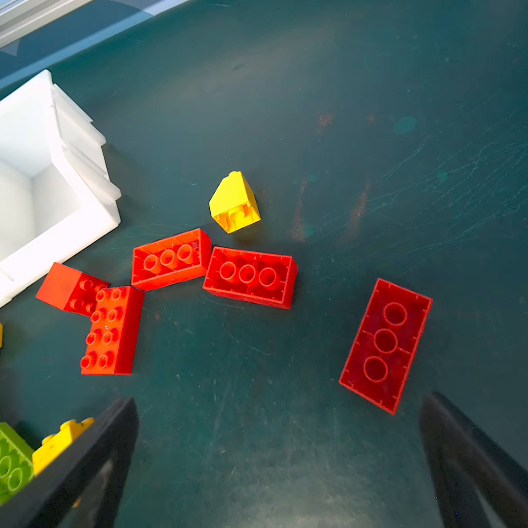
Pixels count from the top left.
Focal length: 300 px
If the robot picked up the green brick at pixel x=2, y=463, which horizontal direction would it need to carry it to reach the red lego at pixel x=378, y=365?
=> Right
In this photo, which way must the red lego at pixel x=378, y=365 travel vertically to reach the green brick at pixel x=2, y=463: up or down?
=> Down
